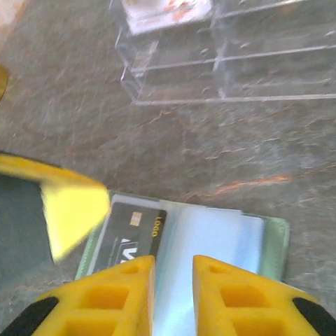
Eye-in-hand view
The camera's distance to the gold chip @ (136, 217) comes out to 9 in.
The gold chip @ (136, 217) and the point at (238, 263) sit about 4 in from each other.
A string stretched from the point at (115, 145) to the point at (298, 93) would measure 7 in.
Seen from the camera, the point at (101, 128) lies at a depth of 12 in.
